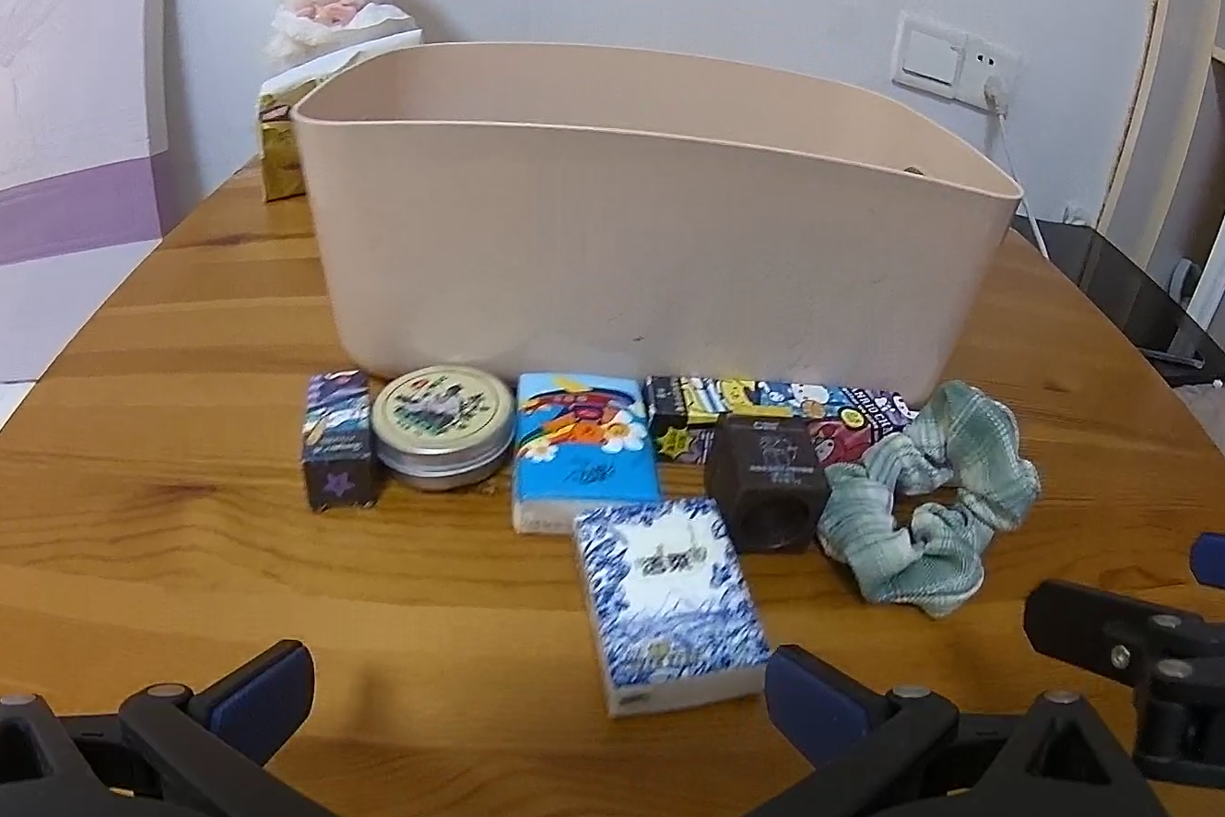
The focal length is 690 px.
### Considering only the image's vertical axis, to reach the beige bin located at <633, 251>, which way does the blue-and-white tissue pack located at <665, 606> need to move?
up

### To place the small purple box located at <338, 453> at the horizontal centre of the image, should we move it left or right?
right

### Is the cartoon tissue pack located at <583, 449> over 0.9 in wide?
Yes.

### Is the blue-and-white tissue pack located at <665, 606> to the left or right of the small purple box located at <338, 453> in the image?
right

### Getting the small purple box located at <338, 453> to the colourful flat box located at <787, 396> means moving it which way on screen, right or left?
right

